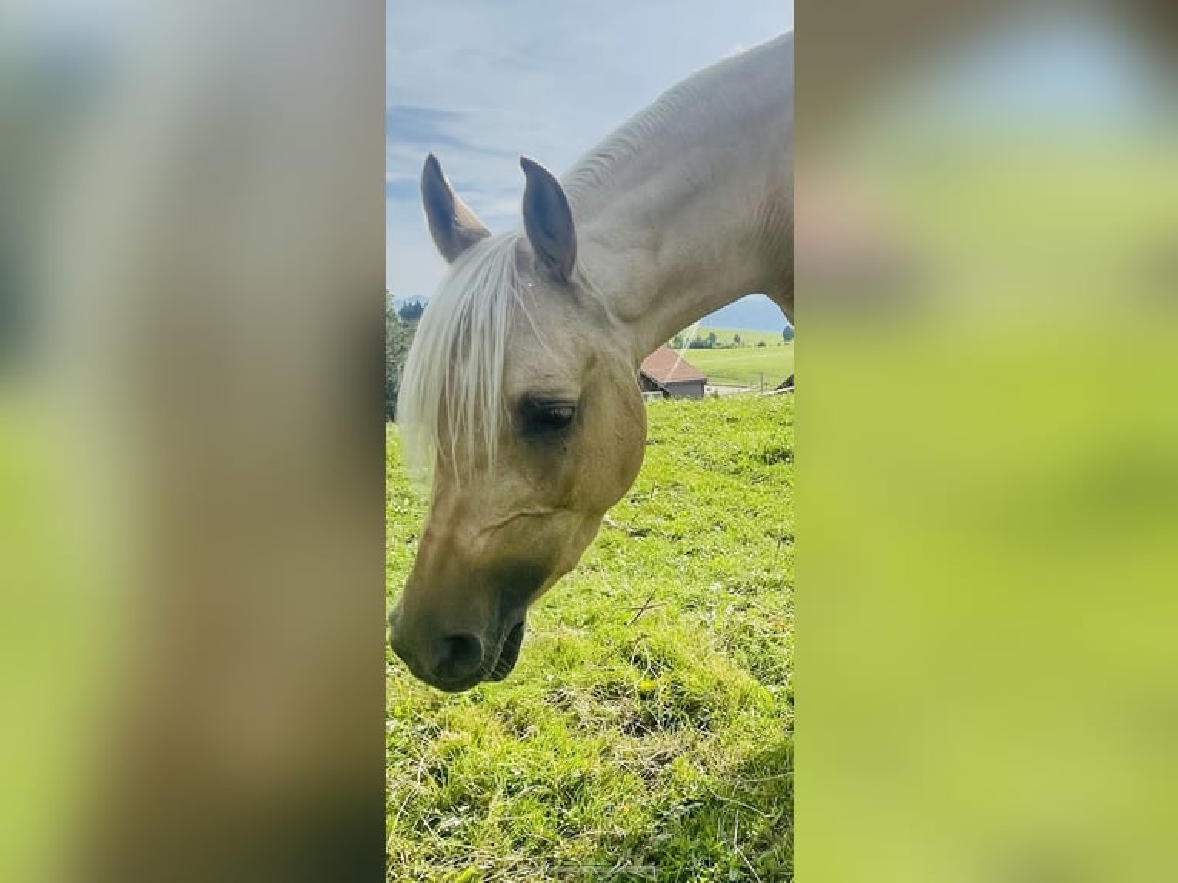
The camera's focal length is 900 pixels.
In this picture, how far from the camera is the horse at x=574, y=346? Looks like 1.061 m.
